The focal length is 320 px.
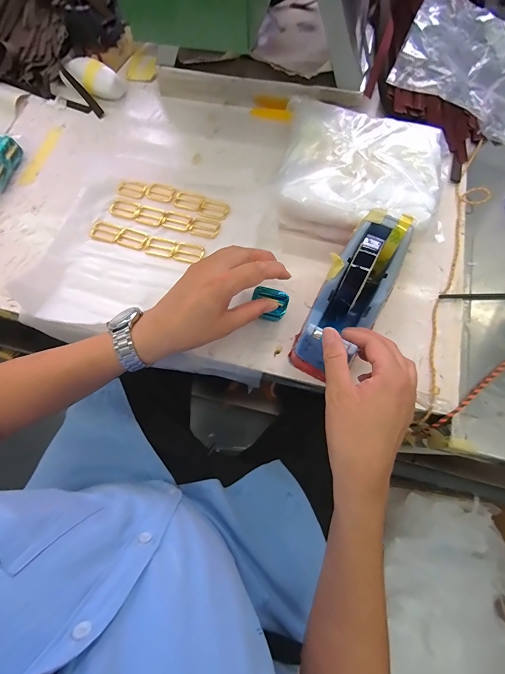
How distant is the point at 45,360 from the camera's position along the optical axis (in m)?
0.344

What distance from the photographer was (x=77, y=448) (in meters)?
0.479

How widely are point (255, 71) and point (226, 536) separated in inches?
28.58

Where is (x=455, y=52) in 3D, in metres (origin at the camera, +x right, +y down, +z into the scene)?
(0.341, -0.477, 0.530)

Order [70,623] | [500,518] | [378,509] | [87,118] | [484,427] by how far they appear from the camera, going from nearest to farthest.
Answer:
[70,623] < [378,509] < [484,427] < [87,118] < [500,518]

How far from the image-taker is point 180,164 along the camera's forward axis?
0.539 meters

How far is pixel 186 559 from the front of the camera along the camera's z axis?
289 mm

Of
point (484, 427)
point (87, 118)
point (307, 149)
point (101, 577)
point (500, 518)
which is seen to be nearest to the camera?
point (101, 577)

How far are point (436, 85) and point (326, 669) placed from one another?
2.493 ft

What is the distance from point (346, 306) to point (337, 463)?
178mm

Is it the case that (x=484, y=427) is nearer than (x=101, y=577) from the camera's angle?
No

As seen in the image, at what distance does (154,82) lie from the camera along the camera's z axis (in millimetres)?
613

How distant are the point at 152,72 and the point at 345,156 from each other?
450 mm

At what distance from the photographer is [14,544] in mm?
212

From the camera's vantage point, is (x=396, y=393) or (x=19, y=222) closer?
(x=396, y=393)

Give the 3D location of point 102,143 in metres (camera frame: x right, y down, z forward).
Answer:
(-0.269, -0.346, 0.564)

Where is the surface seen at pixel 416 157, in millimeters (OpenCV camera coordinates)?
(238, -260, 457)

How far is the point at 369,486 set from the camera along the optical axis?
25.6cm

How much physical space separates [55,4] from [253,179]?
55.2 cm

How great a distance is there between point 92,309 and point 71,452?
218mm

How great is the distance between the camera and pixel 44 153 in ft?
1.863

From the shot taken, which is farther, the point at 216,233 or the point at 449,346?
the point at 216,233

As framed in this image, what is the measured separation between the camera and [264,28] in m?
0.629
